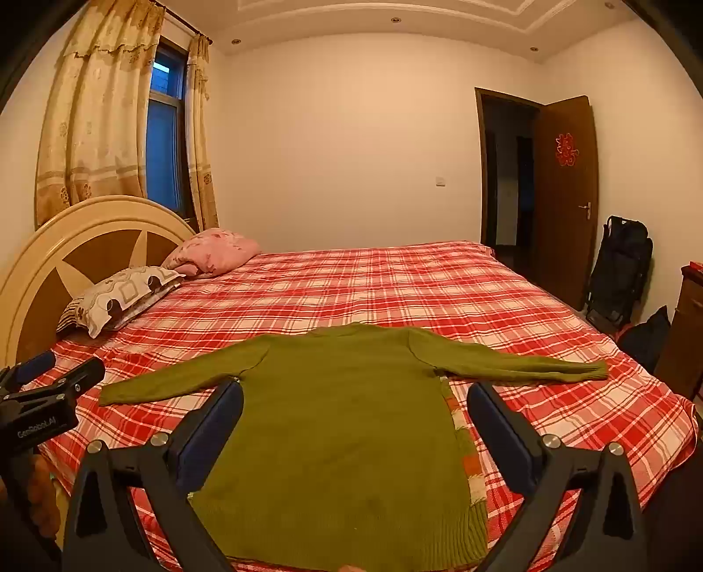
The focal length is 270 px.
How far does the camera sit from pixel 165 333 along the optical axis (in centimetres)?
66.8

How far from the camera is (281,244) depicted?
227.7cm

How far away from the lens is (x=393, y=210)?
7.308ft

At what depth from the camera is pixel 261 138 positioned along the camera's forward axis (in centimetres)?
191.0

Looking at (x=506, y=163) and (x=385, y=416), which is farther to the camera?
(x=506, y=163)

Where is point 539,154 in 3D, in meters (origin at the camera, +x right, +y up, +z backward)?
(1.929, 1.543, -1.999)

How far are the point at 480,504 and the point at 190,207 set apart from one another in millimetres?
2104

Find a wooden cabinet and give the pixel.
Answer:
(686,335)

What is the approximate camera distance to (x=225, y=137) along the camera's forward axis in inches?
73.20

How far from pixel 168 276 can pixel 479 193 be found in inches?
97.74

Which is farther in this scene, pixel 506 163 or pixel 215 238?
pixel 506 163

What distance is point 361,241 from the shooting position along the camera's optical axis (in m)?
2.30

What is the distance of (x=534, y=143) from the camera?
2022mm

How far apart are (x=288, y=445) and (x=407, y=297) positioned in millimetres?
591

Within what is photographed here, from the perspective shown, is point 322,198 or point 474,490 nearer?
point 474,490

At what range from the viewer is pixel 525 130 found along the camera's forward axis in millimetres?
2998

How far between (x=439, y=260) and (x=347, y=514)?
1.13 m

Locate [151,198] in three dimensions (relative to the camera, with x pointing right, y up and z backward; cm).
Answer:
(-127.2, 65.1, -124.5)
